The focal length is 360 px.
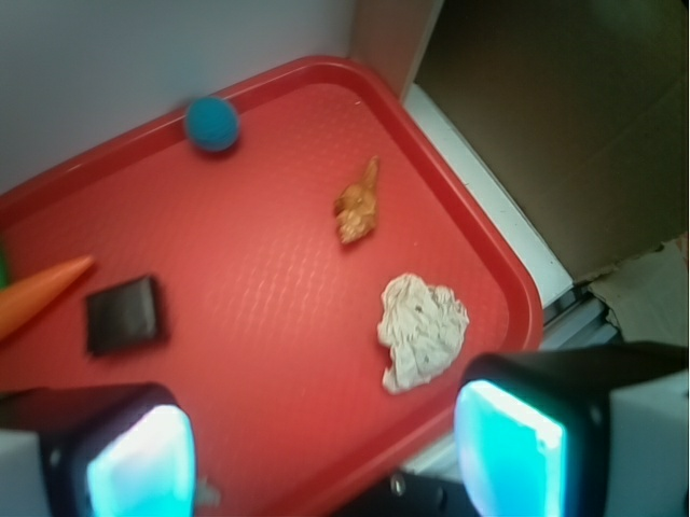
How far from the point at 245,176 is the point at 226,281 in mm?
86

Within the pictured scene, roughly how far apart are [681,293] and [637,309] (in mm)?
54

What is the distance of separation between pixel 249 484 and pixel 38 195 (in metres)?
0.258

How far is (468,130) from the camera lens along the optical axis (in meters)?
0.299

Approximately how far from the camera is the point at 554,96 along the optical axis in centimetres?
21.6

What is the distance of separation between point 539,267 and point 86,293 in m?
0.343

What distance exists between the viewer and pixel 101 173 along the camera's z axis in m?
0.268

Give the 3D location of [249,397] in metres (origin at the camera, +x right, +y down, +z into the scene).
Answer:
(-0.052, 0.089, 0.235)

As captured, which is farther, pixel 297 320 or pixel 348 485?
pixel 297 320

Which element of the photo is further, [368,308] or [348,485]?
[368,308]

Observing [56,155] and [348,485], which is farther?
[56,155]

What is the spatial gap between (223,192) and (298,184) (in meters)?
0.058

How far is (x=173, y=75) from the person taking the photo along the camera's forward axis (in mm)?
254

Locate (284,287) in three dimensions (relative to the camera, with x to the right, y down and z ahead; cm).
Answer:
(-3.1, 1.7, 25.7)

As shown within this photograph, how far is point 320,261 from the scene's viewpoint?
0.867ft

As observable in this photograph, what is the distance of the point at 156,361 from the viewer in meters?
0.237

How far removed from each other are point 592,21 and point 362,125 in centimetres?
17.3

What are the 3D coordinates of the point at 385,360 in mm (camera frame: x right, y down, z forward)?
(40, 67, 247)

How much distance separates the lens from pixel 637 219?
203mm

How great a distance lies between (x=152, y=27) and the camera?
218 millimetres

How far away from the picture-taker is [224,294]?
25.3 centimetres
